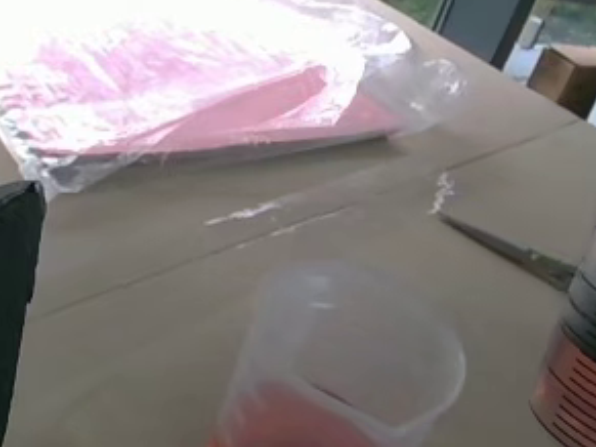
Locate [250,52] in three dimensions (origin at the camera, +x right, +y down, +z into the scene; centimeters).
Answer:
(-3.6, -13.2, 62.1)

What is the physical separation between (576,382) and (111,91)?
0.379 meters

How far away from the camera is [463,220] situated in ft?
1.835

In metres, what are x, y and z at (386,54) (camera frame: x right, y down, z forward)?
(0.074, -0.143, 0.680)

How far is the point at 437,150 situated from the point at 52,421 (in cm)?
40.4

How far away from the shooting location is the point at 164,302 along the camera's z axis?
38.6cm

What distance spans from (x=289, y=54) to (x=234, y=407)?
0.411 metres

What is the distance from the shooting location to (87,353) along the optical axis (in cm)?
34.3

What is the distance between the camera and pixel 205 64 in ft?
1.900

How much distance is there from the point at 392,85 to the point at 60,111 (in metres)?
0.315

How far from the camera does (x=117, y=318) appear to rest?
0.366 m

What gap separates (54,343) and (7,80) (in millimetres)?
194

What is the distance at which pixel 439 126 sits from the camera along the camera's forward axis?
67.5 cm

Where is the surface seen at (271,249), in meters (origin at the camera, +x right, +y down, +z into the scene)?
(-0.015, 0.014, 0.454)

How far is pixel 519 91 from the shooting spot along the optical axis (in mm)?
809

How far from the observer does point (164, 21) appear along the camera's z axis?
2.031ft

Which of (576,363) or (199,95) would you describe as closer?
(576,363)

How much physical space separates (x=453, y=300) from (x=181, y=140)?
7.28 inches

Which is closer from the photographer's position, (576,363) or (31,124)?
(576,363)

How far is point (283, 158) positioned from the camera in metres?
0.540
